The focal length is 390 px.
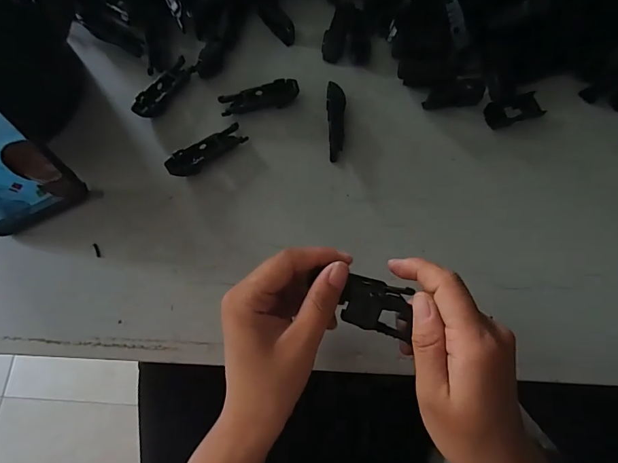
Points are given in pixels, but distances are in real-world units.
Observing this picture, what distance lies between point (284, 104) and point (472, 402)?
0.942 ft

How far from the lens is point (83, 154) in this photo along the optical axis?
13.71 inches

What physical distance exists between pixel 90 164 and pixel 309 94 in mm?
204

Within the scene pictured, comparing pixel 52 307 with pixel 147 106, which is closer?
pixel 52 307

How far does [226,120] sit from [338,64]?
0.406 ft

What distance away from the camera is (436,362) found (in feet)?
0.68

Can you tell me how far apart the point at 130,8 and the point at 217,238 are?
9.71 inches

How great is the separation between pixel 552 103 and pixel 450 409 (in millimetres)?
311

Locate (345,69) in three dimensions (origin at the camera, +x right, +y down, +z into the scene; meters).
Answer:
(0.035, -0.157, 0.375)

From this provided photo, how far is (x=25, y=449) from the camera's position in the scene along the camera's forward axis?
0.74 metres

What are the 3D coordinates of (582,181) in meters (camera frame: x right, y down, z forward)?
(0.251, -0.046, 0.346)

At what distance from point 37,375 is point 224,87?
81.9cm

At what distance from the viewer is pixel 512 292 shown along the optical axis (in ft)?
1.03

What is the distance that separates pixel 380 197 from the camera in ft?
1.12

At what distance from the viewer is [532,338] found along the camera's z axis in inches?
11.93

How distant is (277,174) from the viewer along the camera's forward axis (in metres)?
0.35

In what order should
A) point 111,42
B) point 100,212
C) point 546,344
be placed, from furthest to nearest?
1. point 111,42
2. point 100,212
3. point 546,344

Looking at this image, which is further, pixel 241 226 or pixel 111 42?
pixel 111 42

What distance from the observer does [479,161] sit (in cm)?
35.3

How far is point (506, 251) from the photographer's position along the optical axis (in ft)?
1.07

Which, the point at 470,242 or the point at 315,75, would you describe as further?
the point at 315,75

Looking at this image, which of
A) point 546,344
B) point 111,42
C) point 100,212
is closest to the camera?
point 546,344

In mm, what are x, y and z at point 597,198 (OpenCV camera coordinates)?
(262, -30, 342)
